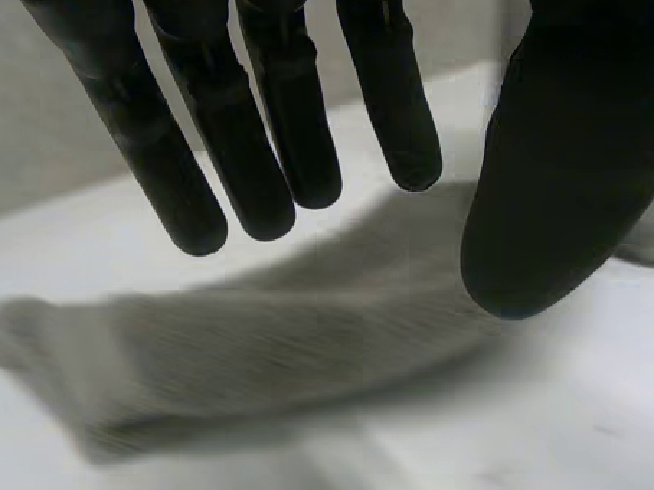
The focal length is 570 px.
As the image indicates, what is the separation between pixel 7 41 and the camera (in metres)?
0.666

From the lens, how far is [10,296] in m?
0.505

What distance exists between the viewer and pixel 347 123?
2.583ft

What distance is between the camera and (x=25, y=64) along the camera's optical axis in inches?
26.77

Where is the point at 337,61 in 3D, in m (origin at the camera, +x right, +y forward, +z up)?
(0.017, 0.864, 0.276)

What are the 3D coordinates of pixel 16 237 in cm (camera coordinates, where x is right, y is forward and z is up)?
(-33.5, 63.3, 0.8)

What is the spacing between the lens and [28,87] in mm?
688

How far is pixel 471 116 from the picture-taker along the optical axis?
0.766m

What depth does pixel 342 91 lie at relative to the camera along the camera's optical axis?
883mm

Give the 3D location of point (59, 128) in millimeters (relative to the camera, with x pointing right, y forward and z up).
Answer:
(-324, 715, 141)

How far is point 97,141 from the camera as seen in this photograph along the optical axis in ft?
2.425

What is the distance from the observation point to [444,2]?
927 mm
